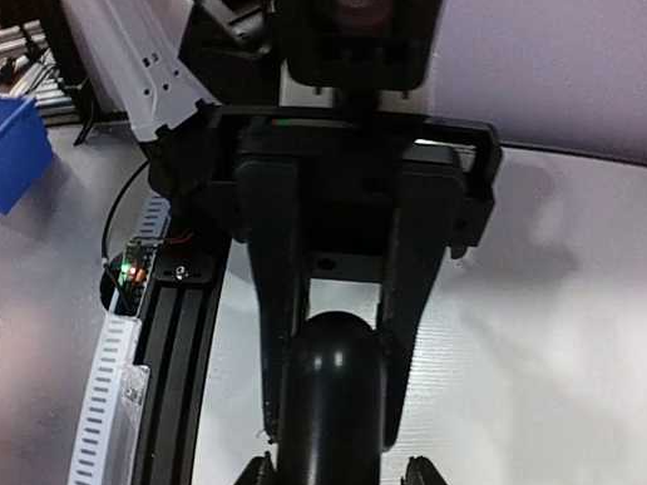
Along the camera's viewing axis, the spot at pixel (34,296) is 45 cm out.
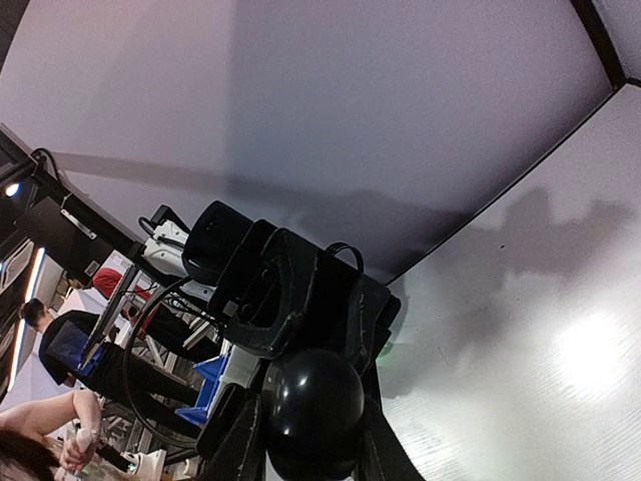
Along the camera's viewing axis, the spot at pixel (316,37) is 48 cm out.
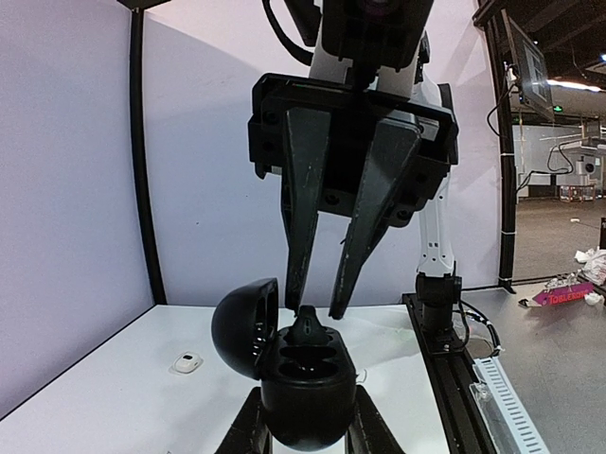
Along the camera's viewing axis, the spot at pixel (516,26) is 53 cm out.
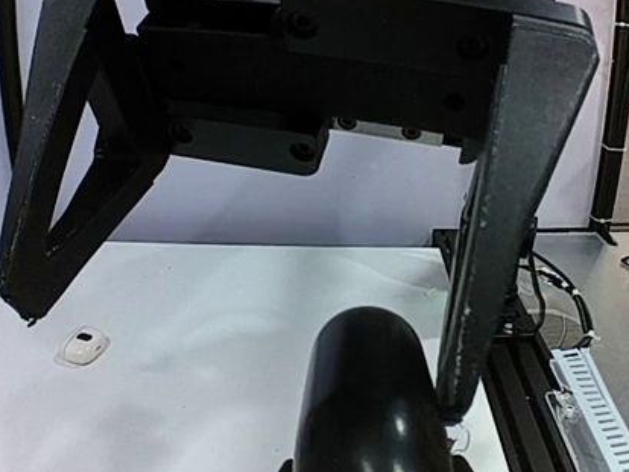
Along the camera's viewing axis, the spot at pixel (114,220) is 14 cm out.
